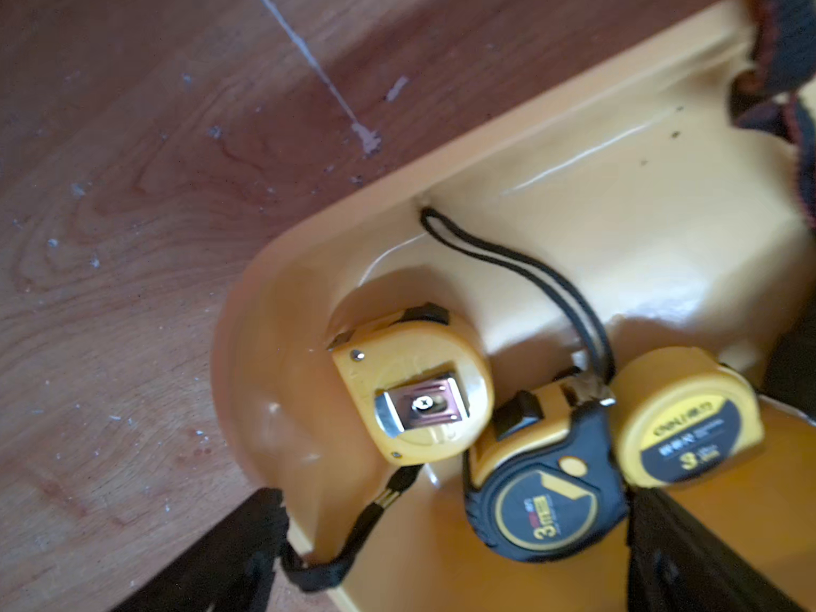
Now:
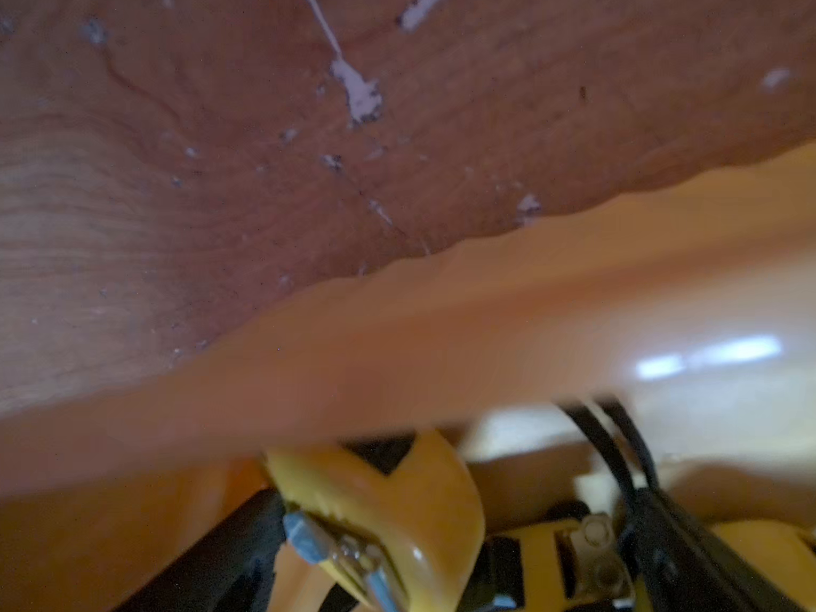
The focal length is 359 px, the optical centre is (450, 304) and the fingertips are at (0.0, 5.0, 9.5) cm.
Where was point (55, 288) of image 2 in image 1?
[178, 299]
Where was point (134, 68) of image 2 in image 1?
[237, 148]
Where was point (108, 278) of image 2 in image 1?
[215, 283]
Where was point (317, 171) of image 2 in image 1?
[347, 187]
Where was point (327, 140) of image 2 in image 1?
[352, 168]
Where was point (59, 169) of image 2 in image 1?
[188, 216]
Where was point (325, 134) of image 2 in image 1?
[350, 165]
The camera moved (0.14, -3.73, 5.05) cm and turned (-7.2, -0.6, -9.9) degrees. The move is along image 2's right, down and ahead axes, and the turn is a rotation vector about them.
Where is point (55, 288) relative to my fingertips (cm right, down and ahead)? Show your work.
In image 1: (178, 299)
Lens distortion: small
With the camera's turn undone = (178, 299) rotated by (7.2, 0.6, 9.9) degrees = (188, 207)
Parallax in x = 188 - 55 = 133 px
Pixels from centre = 188 - 450 = -262 px
Depth = (focal length · move right - pixels from centre · move ahead) / parallax = (359 · 0.14 - (-262) · 5.05) / 133 = (50.26 - (-1323.1)) / 133 = 1373.36 / 133 = 10.3 cm
Right of the camera = (x - centre x) · depth / focal length = (55 - 450) · 10.3 / 359 = -11.3 cm
Down from the camera = (y - centre y) · depth / focal length = (288 - 304) · 10.3 / 359 = -0.5 cm
From the fingertips = (right, down, depth) - fingertips = (-11.3, -0.5, 10.3) - (0.0, 5.0, 9.5) = (-11.3, -5.5, 0.8) cm
Would the fingertips close on that exact spot? no
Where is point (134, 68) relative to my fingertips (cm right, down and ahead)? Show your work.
In image 1: (237, 148)
Lens distortion: small
With the camera's turn undone = (237, 148) rotated by (7.2, 0.6, 9.9) degrees = (263, 55)
Parallax in x = 263 - 134 = 129 px
Pixels from centre = 263 - 450 = -187 px
Depth = (focal length · move right - pixels from centre · move ahead) / parallax = (359 · 0.14 - (-187) · 5.05) / 129 = (50.26 - (-944.35)) / 129 = 994.61 / 129 = 7.7 cm
Right of the camera ≈ -6.8 cm
Down from the camera ≈ -4.8 cm
From the fingertips = (right, down, depth) - fingertips = (-6.8, -4.8, 7.7) - (0.0, 5.0, 9.5) = (-6.8, -9.8, -1.8) cm
Would the fingertips close on that exact spot? no
